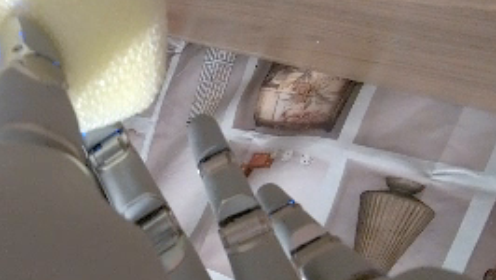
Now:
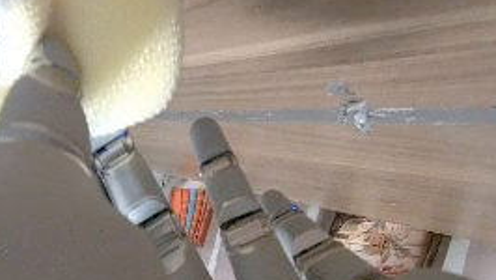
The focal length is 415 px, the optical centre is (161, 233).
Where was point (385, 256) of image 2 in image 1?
[306, 104]
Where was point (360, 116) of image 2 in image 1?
out of view
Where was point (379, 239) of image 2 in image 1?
[305, 88]
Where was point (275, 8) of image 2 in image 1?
out of view
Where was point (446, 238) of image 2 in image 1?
[359, 84]
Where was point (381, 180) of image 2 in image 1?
[307, 7]
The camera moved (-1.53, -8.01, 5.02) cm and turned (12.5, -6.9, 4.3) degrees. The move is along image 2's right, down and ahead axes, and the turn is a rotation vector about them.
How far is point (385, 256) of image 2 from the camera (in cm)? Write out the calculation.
In image 1: (306, 104)
Lens distortion: small, but non-square pixels can throw off triangulation
Depth by eye ≈ 49.6 cm
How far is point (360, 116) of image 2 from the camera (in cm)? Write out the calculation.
In image 1: out of view, so can't triangulate
Depth by eye ≈ 26.2 cm
